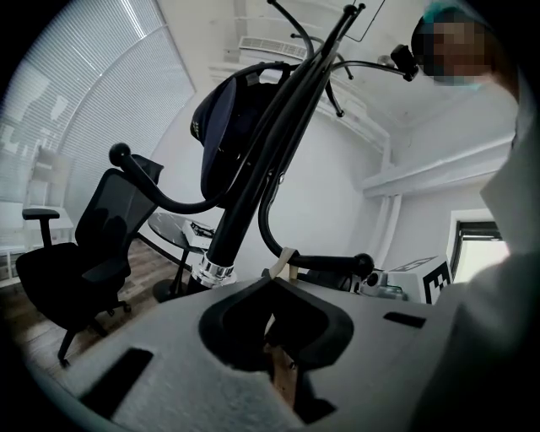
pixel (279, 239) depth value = 150 cm
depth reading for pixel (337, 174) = 158 cm
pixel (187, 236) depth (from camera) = 75 cm
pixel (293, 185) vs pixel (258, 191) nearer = pixel (258, 191)
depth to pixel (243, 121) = 18 cm
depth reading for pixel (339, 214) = 156 cm
